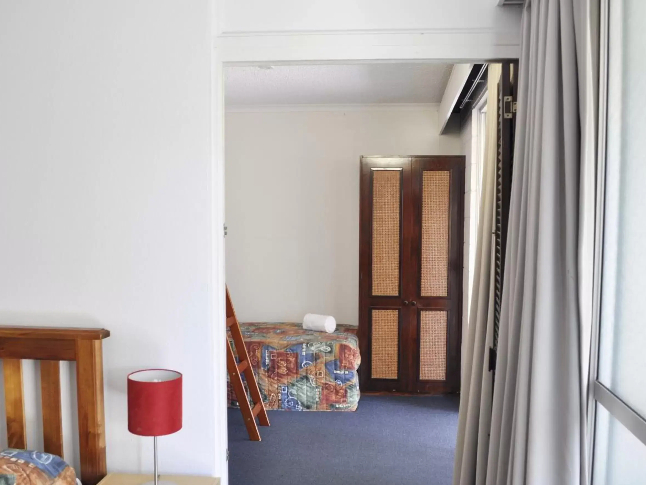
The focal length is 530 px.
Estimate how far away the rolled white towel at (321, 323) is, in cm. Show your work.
Endpoints: (302, 320), (336, 325)
Real size ≈ 27.9 cm
Size in pixels = √((336 - 302)² + (325 - 320)²) = 34 px
Depth = focal length × real size / size in pixels = 530 × 27.9 / 34 = 434.9 cm
